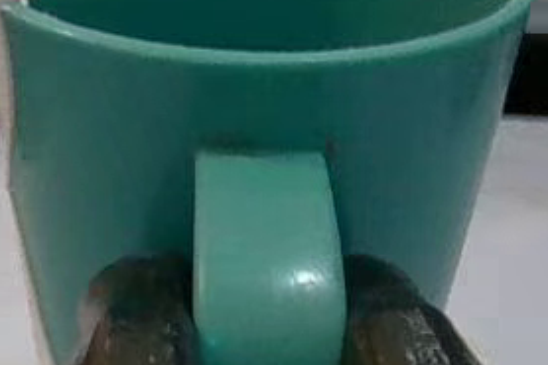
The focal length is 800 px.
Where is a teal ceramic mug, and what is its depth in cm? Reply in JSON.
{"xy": [255, 89], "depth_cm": 8.6}
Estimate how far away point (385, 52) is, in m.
0.087
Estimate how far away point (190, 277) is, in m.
0.087
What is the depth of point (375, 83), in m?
0.088
